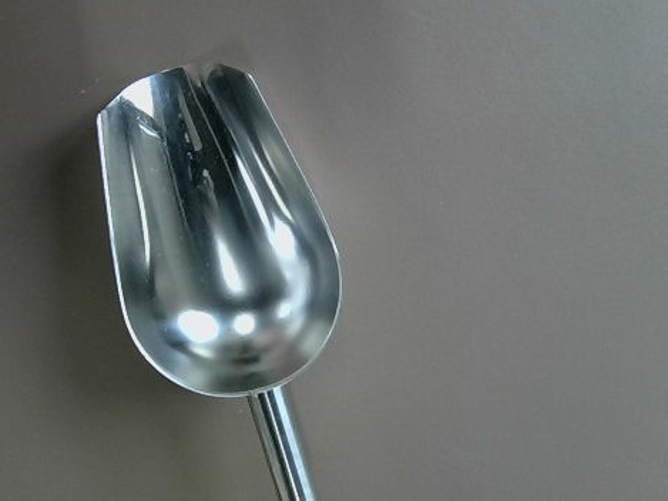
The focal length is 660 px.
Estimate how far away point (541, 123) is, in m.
0.32
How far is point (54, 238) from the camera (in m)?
0.32
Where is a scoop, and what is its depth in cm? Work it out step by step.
Location: (225, 252)
Edges: (133, 338), (340, 305)
Span in pixels = sqrt((340 - 133)^2 + (338 - 305)^2) = 210 px
Physical span ≈ 9.2 cm
Depth = focal length * physical span / span in pixels = 660 * 9.2 / 210 = 28.9 cm
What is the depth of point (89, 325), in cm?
32.9
